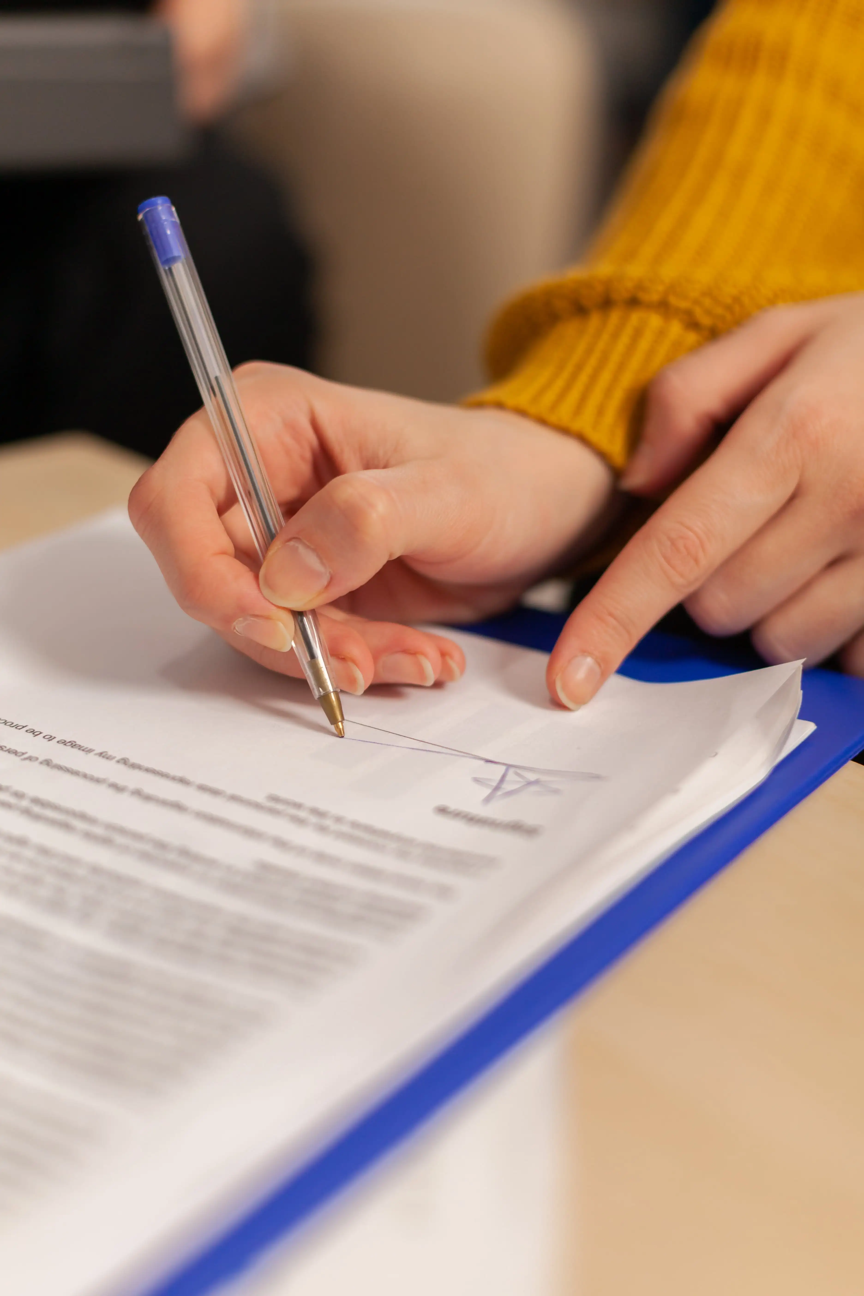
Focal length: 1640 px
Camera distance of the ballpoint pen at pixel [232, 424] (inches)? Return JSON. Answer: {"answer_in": 15.1}
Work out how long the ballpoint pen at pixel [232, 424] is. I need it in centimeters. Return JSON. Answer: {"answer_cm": 13.3}
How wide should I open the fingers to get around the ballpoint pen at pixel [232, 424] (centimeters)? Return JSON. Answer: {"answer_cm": 0.7}
